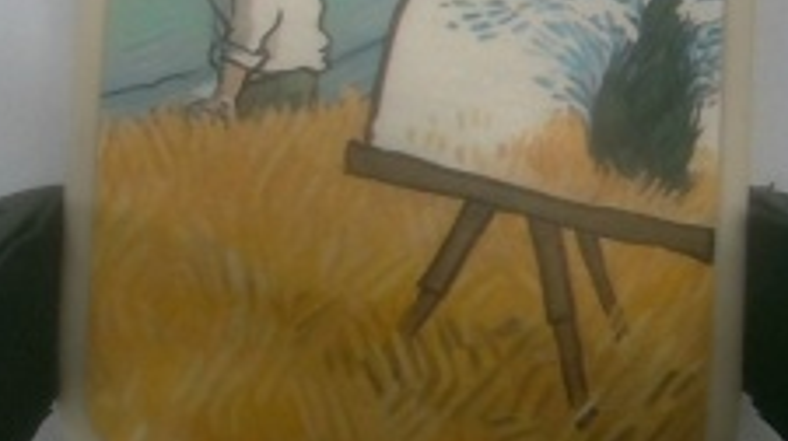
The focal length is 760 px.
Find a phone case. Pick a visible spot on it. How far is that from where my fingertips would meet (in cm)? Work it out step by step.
Where the fingertips would meet: pixel (387, 209), depth ~ 11.2 cm
Phone case: pixel (408, 180), depth ~ 7.9 cm
Forward = object depth - fingertip depth = 7.9 - 11.2 = -3.3 cm
Right of the fingertips ~ 0.0 cm
Down from the fingertips ~ -0.5 cm
Straight-line distance = sqrt(forward**2 + right**2 + down**2) = sqrt((-3.3)**2 + 0.0**2 + (-0.5)**2) = 3.3 cm
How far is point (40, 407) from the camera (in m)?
0.079
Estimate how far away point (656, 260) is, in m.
0.079
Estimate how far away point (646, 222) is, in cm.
7.9
